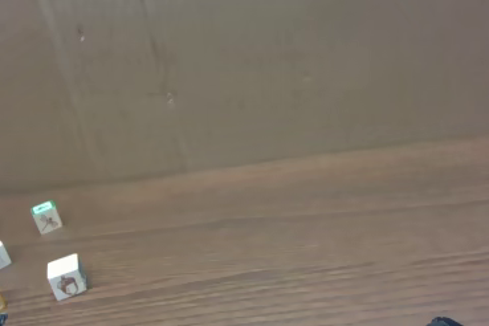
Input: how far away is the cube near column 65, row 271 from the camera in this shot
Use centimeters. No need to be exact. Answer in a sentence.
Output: Relative to the camera, the cube near column 65, row 271 sits at a depth of 42 cm.
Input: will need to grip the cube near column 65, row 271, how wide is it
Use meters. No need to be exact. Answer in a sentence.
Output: The width of the cube near column 65, row 271 is 0.03 m.
